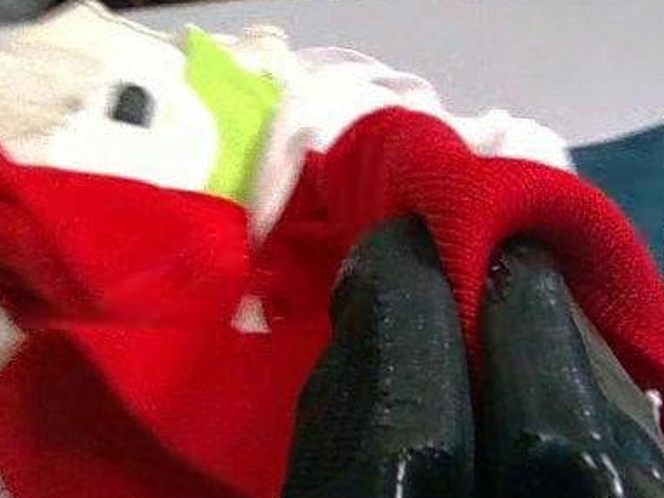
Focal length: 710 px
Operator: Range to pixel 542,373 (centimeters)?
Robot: Pixel 542,373 is at a depth of 6.2 cm.
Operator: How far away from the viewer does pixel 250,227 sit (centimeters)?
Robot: Pixel 250,227 is at a depth of 32.4 cm.
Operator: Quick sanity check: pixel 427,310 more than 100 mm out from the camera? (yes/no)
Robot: No.
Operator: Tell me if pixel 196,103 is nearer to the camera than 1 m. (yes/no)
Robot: Yes.
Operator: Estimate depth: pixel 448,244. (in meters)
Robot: The distance from the camera to pixel 448,244 is 0.075 m.
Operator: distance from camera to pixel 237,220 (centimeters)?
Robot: Pixel 237,220 has a depth from the camera of 32.5 cm.
